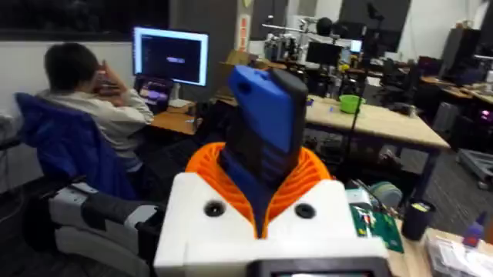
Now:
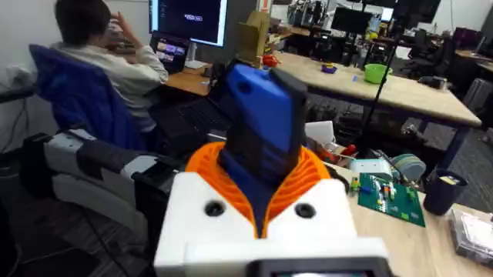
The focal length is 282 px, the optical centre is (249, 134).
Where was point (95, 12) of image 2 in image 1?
[83, 60]
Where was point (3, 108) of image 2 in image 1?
out of view
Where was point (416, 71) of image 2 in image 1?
[388, 97]
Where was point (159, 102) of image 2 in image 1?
[144, 143]
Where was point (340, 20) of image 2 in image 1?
[314, 53]
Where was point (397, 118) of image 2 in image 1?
[373, 145]
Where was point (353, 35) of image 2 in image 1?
[326, 67]
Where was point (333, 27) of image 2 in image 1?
[307, 60]
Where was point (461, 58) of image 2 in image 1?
[427, 84]
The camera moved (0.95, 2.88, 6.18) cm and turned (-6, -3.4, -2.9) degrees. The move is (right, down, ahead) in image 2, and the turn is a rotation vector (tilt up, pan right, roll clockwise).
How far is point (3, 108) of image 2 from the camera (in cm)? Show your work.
Same point in image 1: out of view, so can't triangulate
Estimated depth: about 189.9 cm
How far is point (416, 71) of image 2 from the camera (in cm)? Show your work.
Same point in image 1: (388, 97)
Lens distortion: small
With the camera's turn undone = (388, 97) rotated by (6, 3.4, 2.9) degrees = (415, 73)
Disparity in y = 73 - 71 = 2 px, too small to triangulate
Estimated depth: about 537.0 cm
